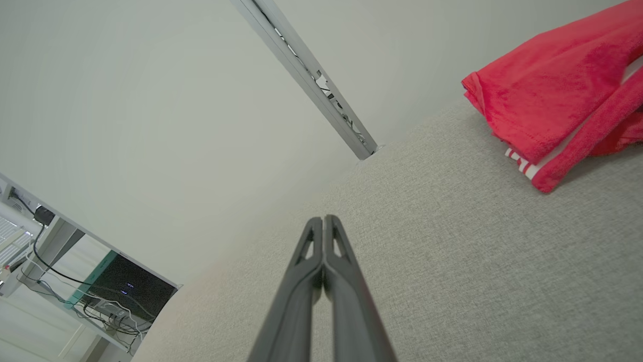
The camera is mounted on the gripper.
[INFO] nearest to cam (the garment at (560, 89)|the point at (49, 88)): The garment at (560, 89).
[INFO] nearest to cam (the point at (97, 202)|the point at (116, 99)): The point at (116, 99).
[INFO] nearest to cam (the point at (377, 209)|the point at (121, 139)): The point at (377, 209).
[INFO] camera range to the point at (247, 281): 16.4 inches.
[INFO] est. distance the point at (121, 139) to the garment at (560, 89): 39.3 inches.
[INFO] est. distance the point at (215, 330) to the point at (49, 88): 33.8 inches.
[INFO] the point at (215, 330) z-depth: 14.7 inches.
